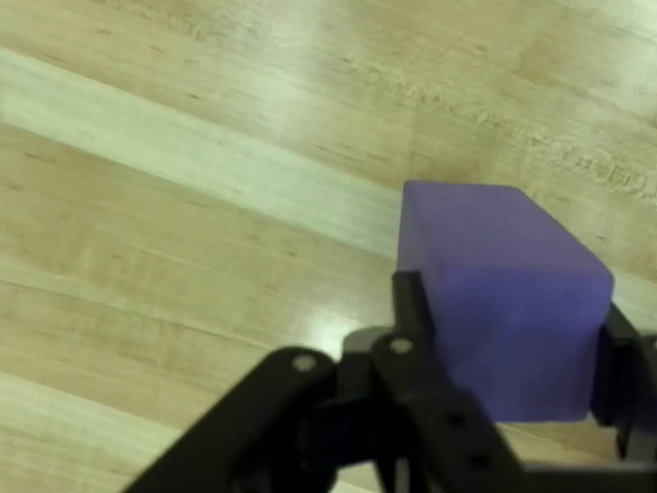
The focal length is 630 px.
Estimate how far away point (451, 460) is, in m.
0.09
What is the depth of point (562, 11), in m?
0.21
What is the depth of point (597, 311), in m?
0.14
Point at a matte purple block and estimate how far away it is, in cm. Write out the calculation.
Location: (517, 284)
Opposite edges: (429, 300), (608, 309)
Span in the image = √((608 − 429)² + (309 − 300)²) = 179 px
Physical span ≈ 3.9 cm
Depth = focal length × physical span ÷ span in the image = 630 × 3.9 ÷ 179 = 13.7 cm
